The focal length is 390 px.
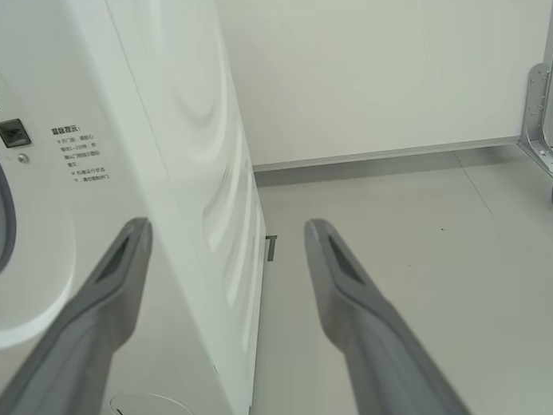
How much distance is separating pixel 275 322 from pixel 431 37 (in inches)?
22.81

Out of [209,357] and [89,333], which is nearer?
[89,333]

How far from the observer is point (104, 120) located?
238 millimetres

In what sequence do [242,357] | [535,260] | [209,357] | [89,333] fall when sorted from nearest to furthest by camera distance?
[89,333], [209,357], [242,357], [535,260]

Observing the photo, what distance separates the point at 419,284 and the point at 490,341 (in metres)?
0.128

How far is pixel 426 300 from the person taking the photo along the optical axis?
0.653 m

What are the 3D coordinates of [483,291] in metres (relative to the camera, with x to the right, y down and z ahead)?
(0.311, 0.128, 0.652)

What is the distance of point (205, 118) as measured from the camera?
44.7 centimetres

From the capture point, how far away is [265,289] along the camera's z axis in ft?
2.341

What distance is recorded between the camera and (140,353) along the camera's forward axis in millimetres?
382

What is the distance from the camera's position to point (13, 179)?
0.284 metres

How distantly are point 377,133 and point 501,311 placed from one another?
41.6 cm

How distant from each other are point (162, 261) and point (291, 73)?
588mm

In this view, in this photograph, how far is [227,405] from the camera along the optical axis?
0.436 metres

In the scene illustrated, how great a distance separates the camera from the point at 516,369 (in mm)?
545

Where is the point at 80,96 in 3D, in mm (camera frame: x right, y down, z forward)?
(-122, -70, 227)

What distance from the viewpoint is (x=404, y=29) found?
0.740m

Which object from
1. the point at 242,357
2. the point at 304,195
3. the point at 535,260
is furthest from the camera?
the point at 304,195

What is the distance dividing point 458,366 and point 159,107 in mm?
503

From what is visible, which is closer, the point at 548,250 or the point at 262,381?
the point at 262,381

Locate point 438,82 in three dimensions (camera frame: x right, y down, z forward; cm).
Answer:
(31.1, -24.2, 80.4)

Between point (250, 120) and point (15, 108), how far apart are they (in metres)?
0.634

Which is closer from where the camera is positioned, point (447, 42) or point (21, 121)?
point (21, 121)
